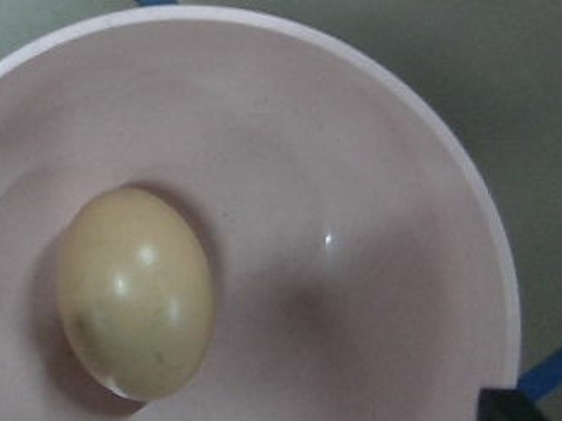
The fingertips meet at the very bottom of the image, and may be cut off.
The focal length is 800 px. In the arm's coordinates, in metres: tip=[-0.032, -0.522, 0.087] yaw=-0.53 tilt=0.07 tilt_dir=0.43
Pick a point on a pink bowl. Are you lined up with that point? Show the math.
Pink bowl: at (345, 219)
Going straight down, the gripper lands at: (205, 332)
Offset right in the image ≈ 0.040 m
Offset up in the image ≈ 0.027 m
Image right, in the arm's axes = (cos(yaw), sin(yaw)) = (cos(-0.53), sin(-0.53)) = (0.863, -0.506)
Image up, in the arm's axes = (-sin(yaw), cos(yaw)) = (0.506, 0.863)
Move = offset right × image right + offset up × image up = 0.040 × (0.863, -0.506) + 0.027 × (0.506, 0.863) = (0.048, 0.003) m
New position = tip + move = (-0.032, -0.522) + (0.048, 0.003) = (0.016, -0.519) m
Length of the move = √(0.048² + 0.003²) = 0.048 m
Lined up (within 0.02 m)? 0.048 ≥ 0.02, so no
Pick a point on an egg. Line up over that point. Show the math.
Egg: at (135, 292)
Going straight down, the gripper lands at: (205, 332)
Offset right in the image ≈ -0.018 m
Offset up in the image ≈ 0.011 m
Image right, in the arm's axes = (cos(yaw), sin(yaw)) = (cos(-0.53), sin(-0.53)) = (0.863, -0.506)
Image up, in the arm's axes = (-sin(yaw), cos(yaw)) = (0.506, 0.863)
Move = offset right × image right + offset up × image up = -0.018 × (0.863, -0.506) + 0.011 × (0.506, 0.863) = (-0.010, 0.019) m
New position = tip + move = (-0.032, -0.522) + (-0.010, 0.019) = (-0.042, -0.503) m
Length of the move = √((-0.010)² + 0.019²) = 0.021 m
Lined up before the move (within 0.02 m)? 0.021 ≥ 0.02, so no
